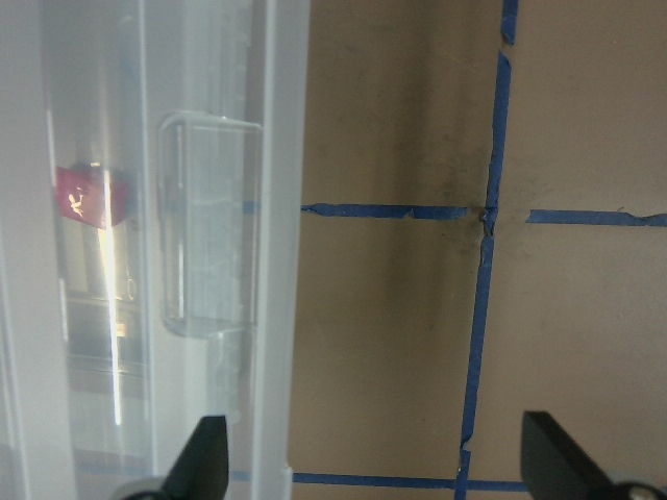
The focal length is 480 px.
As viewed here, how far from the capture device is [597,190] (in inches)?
13.99

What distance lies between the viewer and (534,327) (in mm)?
383

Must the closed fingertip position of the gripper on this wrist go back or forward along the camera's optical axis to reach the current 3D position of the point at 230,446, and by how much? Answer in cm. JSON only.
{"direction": "forward", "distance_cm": 17.3}

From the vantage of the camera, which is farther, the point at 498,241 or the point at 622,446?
the point at 622,446

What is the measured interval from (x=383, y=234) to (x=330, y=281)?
0.182 ft

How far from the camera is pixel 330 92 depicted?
0.346m

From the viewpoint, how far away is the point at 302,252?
1.232 feet

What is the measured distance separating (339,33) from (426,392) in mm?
287

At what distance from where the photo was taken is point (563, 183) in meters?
0.355

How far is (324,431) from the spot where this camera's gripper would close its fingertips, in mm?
273

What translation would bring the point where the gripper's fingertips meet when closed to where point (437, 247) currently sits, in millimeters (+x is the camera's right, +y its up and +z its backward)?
(64, 60, -211)

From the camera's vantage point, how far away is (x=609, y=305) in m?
0.377

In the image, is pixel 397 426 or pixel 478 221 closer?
pixel 478 221

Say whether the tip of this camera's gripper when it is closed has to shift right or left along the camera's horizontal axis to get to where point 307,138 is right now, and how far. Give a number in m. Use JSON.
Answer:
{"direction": "left", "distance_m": 0.034}

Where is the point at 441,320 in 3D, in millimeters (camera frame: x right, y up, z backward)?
(81, -59, -385)

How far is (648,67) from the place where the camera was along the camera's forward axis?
334 mm

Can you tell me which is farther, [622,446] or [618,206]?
[622,446]

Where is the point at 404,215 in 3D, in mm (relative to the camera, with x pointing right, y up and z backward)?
(49, 24, -366)

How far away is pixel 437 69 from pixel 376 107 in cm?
5.0

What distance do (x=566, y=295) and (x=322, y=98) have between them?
240 millimetres

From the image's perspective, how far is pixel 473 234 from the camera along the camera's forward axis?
1.204 ft

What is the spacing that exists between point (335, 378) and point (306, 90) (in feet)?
0.754

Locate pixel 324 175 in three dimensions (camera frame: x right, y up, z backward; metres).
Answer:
(-0.011, 0.053, -0.361)

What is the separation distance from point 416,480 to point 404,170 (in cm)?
27.1

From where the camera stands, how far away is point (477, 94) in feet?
1.123
